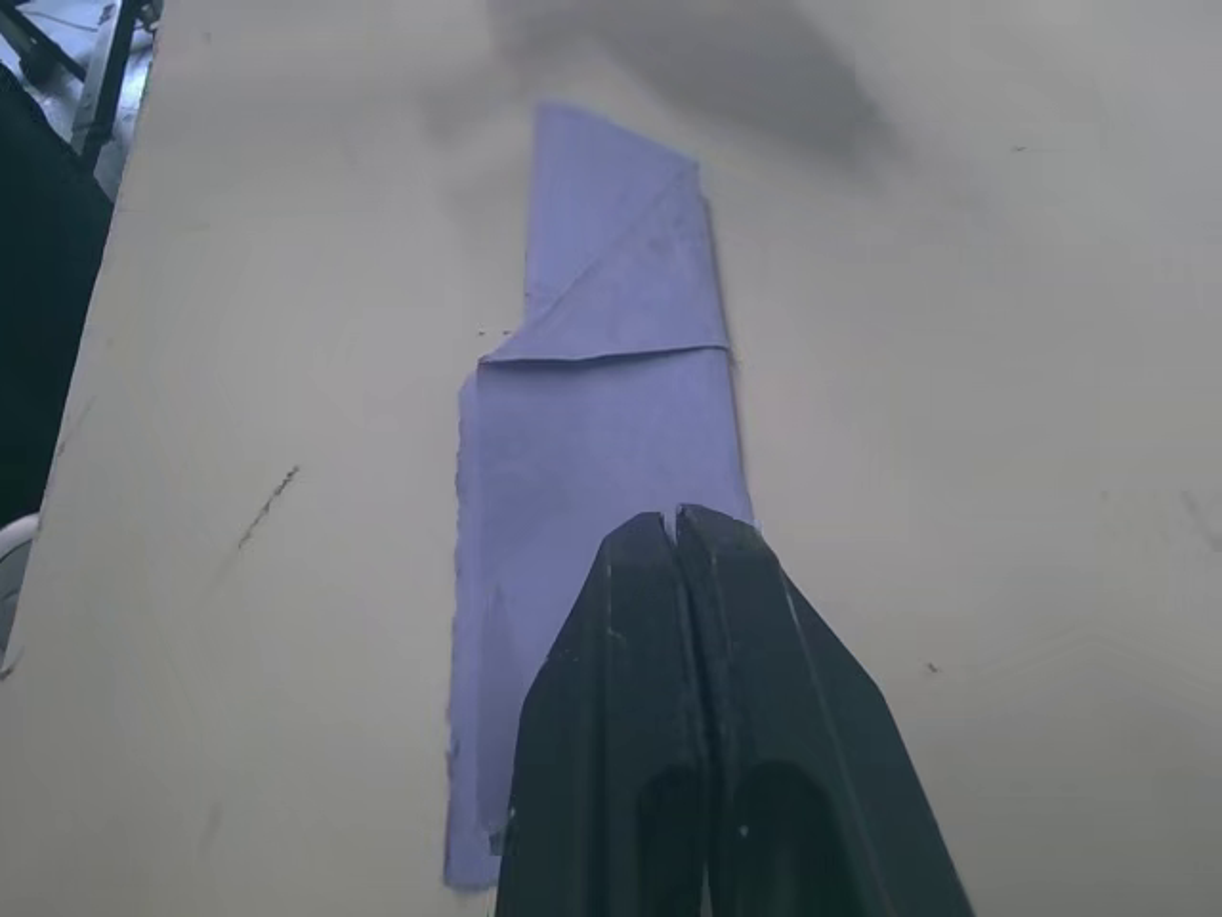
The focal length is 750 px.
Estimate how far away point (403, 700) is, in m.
0.096
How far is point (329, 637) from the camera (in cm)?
10.3
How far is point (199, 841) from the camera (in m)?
0.092
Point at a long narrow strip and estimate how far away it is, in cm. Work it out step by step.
Pixel: (602, 438)
Edges: (457, 495), (749, 504)
Apparent span = √((749 - 457)² + (504 - 495)²) = 292 px
Real span ≈ 4.3 cm
Distance = focal length · real span / apparent span = 750 · 4.3 / 292 = 11.0 cm
